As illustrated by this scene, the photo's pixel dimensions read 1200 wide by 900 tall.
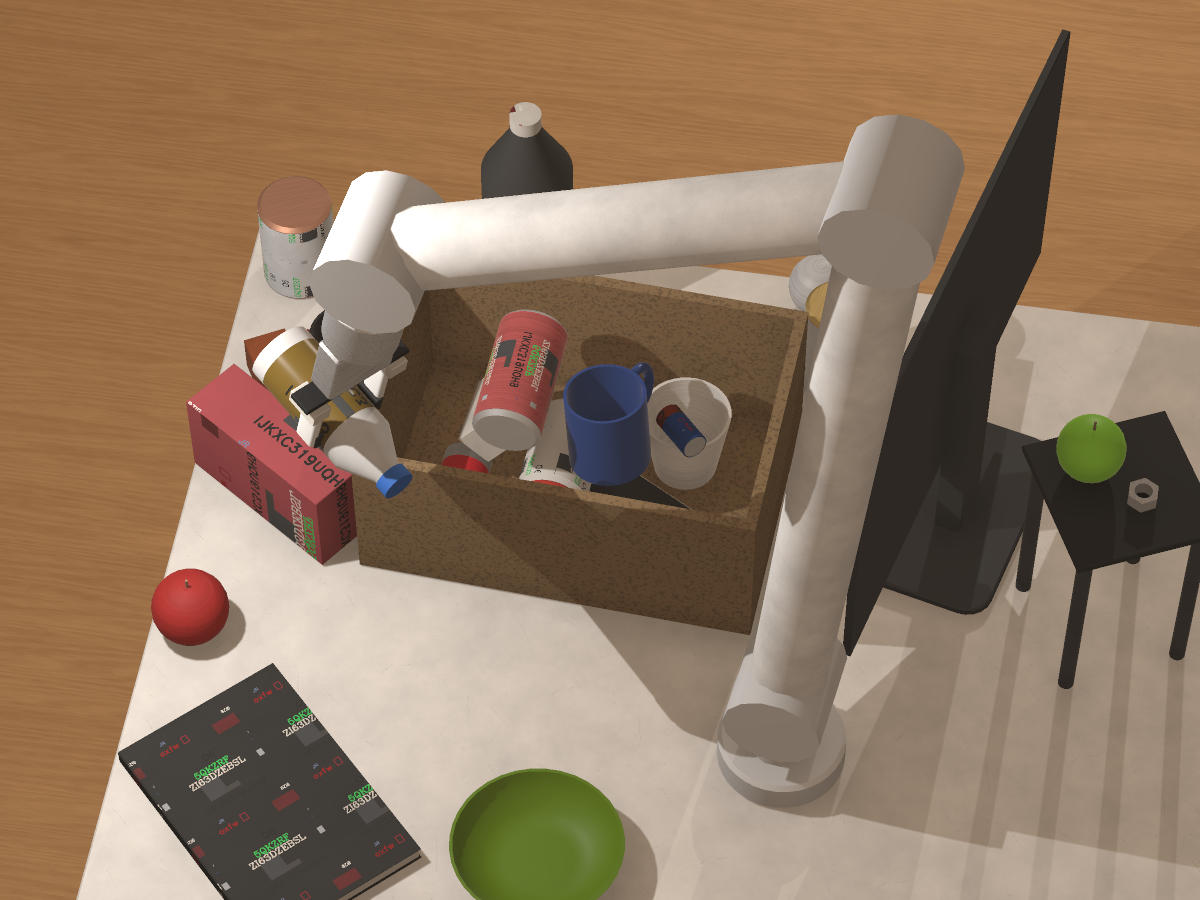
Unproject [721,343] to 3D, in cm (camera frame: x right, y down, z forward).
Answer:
(11.6, -10.2, 382.0)

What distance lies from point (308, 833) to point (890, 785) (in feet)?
1.754

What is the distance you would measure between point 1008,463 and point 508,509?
0.518m

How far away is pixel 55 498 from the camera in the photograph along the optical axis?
4767 millimetres

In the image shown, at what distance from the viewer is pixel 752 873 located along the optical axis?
360.5cm

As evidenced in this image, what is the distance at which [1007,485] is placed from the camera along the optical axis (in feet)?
12.630

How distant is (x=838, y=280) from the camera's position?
307.4 centimetres

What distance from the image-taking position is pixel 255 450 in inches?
148.14

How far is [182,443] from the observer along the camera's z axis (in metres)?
4.816

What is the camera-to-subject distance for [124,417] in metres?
4.839

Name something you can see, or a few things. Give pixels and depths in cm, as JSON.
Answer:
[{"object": "bottle", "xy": [347, 421], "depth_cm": 342.7}, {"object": "book", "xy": [268, 798], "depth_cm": 363.5}]

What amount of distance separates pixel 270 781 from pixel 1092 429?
2.666 ft

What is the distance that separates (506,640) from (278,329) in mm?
440

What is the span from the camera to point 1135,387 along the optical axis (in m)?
3.933

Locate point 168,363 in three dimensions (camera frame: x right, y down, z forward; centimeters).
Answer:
(-52.9, -10.6, 488.9)

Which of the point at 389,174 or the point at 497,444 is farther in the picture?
the point at 497,444

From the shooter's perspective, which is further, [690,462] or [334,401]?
[690,462]

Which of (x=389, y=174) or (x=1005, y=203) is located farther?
(x=1005, y=203)
